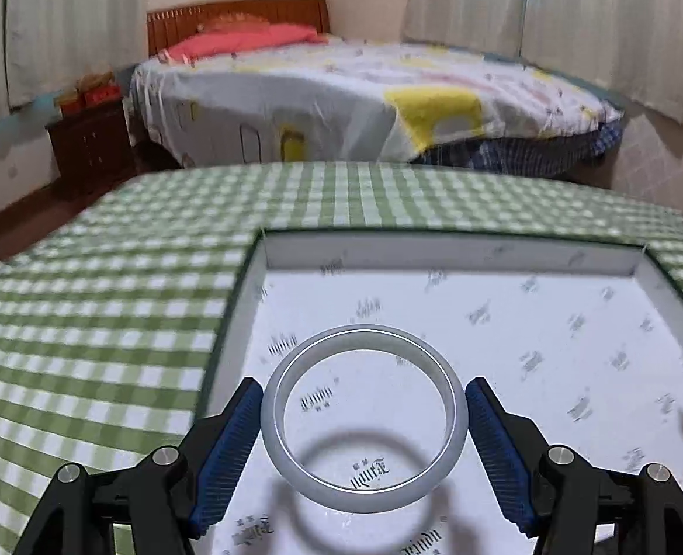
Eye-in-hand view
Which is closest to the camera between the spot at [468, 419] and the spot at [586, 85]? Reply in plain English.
The spot at [468, 419] is closer to the camera.
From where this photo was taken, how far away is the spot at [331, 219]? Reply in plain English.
About 35.1 centimetres.
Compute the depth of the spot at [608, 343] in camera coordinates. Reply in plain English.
Depth: 19.9 centimetres.
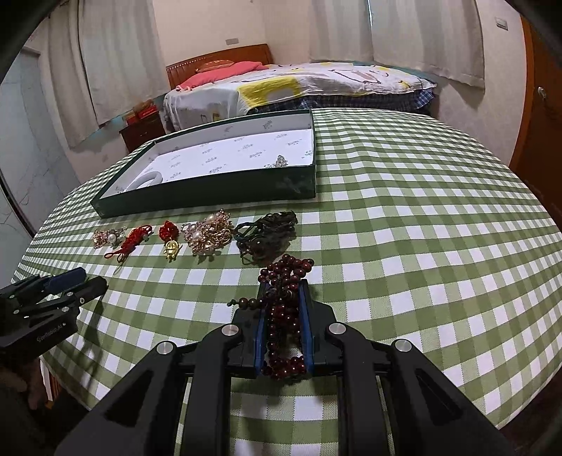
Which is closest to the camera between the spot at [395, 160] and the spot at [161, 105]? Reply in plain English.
The spot at [395, 160] is closer to the camera.
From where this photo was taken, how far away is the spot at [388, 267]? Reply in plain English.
About 13.8 centimetres.
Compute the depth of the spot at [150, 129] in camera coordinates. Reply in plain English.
Depth: 171.4 centimetres.
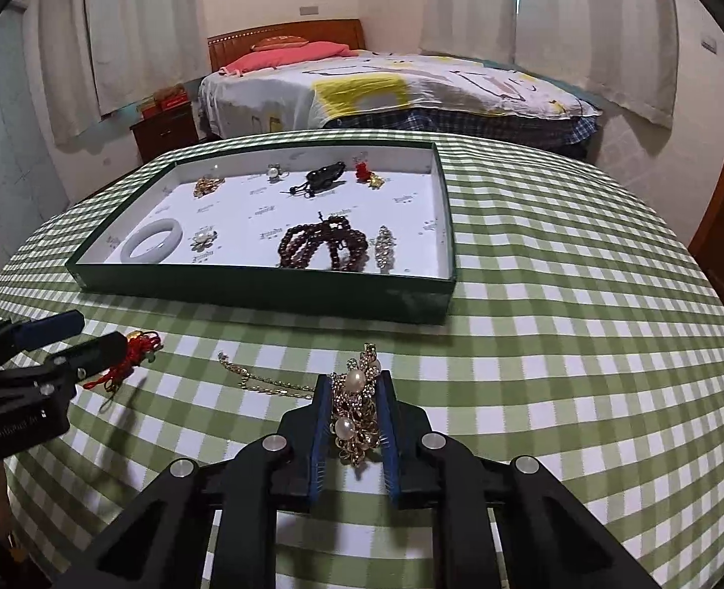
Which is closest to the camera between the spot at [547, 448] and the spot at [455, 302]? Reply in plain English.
The spot at [547, 448] is closer to the camera.
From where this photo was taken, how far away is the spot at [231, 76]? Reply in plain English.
About 148.7 centimetres.
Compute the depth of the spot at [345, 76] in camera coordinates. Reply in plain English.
Depth: 55.0 centimetres.
